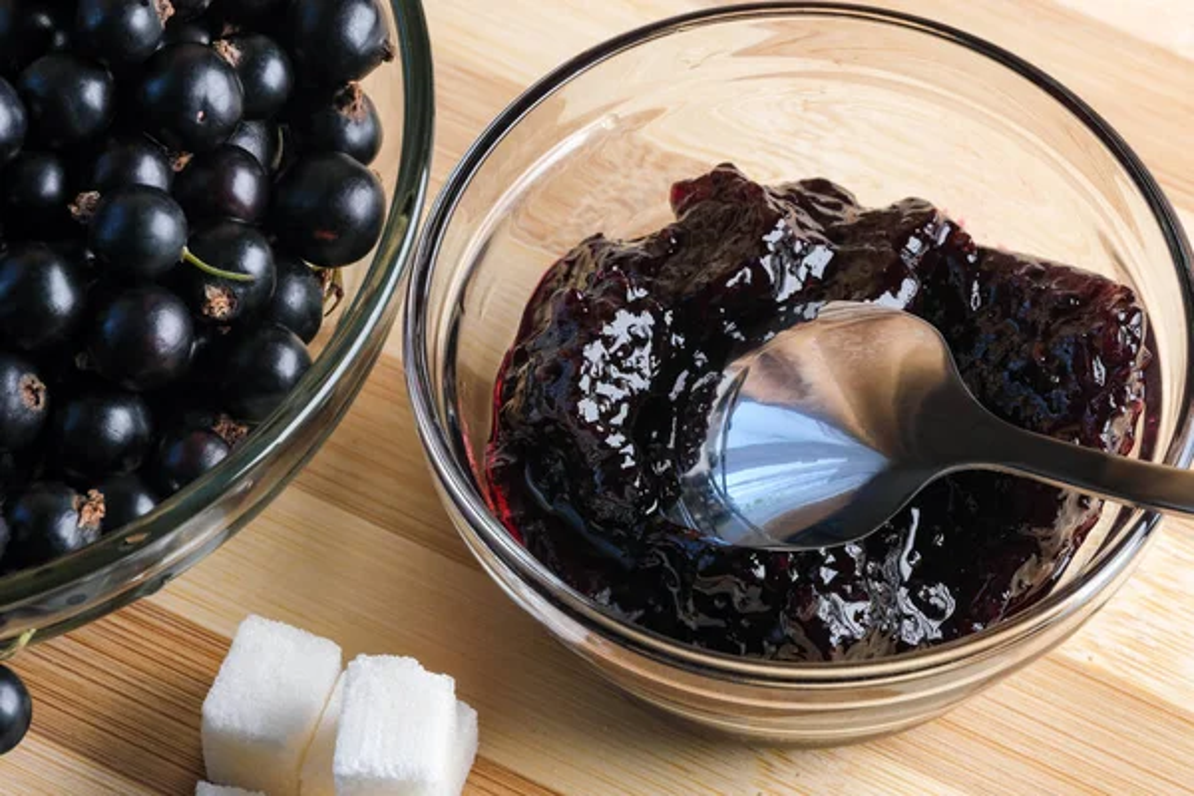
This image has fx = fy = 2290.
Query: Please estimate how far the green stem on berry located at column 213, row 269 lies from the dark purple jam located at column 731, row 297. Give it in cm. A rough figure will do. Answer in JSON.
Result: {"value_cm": 6}
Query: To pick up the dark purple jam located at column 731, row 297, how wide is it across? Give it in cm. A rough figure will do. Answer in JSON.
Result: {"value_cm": 8}
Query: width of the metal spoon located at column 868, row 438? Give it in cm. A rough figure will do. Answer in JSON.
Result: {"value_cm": 3}
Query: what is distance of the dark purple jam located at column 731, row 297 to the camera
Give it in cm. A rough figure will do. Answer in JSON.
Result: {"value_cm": 28}
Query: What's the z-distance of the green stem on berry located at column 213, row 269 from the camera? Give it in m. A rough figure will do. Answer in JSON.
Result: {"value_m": 0.28}
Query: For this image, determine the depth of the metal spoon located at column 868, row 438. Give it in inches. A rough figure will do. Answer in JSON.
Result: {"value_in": 11}
